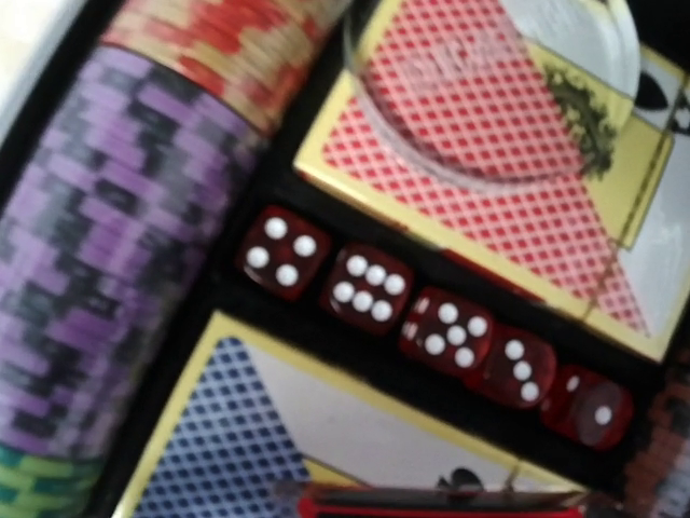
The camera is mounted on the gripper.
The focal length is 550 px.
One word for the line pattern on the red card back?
Crisscross
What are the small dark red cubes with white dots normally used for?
Rolling random numbers in games
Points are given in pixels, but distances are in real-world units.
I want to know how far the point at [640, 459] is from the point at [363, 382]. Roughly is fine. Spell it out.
Sixty-four millimetres.
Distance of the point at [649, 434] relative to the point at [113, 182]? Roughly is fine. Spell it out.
One hundred nineteen millimetres.
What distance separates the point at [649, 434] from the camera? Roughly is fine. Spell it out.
One hundred eight millimetres.
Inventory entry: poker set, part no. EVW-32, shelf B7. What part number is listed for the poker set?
The poker set is listed as part number EVW-32.
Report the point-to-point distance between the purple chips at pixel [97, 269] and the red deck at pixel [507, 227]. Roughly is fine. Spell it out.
Seventy-eight millimetres.
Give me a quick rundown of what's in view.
It looks like a poker set in a black tray, shot a bit blurry. Five dark red dice sit in a row between a red-backed deck and a blue-backed deck of cards. A long stack of mostly purple and black chips runs down the left, with red-and-tan ones above and green ones below.
